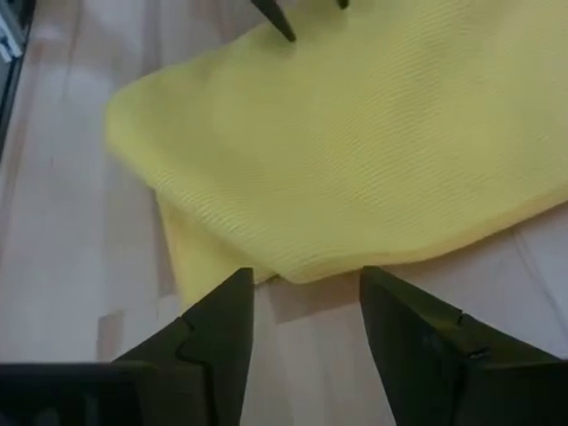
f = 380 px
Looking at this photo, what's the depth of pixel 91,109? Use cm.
about 25.8 cm
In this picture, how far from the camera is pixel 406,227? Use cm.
about 13.2 cm
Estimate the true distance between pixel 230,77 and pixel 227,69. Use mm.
about 6 mm
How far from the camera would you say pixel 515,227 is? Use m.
about 0.133 m
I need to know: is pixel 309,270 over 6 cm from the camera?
yes
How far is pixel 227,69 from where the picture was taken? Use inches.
about 7.4 in
